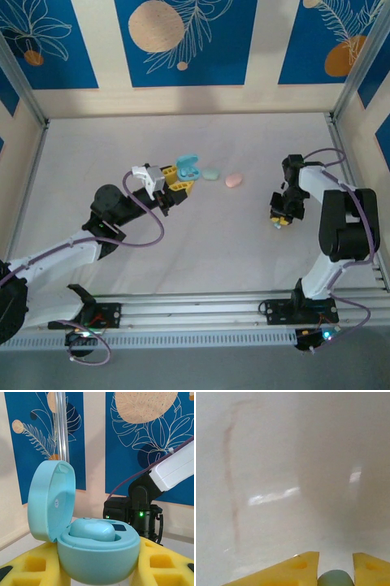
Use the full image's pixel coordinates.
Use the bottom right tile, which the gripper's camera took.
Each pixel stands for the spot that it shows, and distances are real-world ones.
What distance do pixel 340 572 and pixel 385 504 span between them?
0.029m

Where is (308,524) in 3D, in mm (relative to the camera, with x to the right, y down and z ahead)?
(7, 14, 105)

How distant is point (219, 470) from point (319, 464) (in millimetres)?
38

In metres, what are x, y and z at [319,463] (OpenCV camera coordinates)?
(0.009, -0.009, 0.087)

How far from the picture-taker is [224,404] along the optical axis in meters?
0.083

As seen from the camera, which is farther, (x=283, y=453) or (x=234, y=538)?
(x=234, y=538)

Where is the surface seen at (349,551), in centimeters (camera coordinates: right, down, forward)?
(2.4, 2.7, 10.9)

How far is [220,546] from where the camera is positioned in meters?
0.127

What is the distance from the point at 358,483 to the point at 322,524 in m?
0.025

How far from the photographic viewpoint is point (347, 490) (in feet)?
0.296

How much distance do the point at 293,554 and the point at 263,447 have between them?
2.09 inches

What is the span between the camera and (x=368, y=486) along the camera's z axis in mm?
87

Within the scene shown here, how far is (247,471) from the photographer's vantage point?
3.79 inches

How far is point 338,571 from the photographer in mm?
91

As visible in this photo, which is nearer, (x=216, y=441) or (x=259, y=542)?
(x=216, y=441)

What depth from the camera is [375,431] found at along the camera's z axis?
0.245ft

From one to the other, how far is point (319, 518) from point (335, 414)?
0.142 ft

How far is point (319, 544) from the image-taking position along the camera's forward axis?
4.34 inches

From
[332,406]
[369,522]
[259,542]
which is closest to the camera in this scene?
[332,406]

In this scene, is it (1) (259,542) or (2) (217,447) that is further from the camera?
(1) (259,542)

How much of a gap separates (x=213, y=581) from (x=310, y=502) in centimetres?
8.1

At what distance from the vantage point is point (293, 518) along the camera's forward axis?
0.345 ft

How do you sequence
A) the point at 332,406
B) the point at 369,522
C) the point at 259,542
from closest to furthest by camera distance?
the point at 332,406
the point at 369,522
the point at 259,542
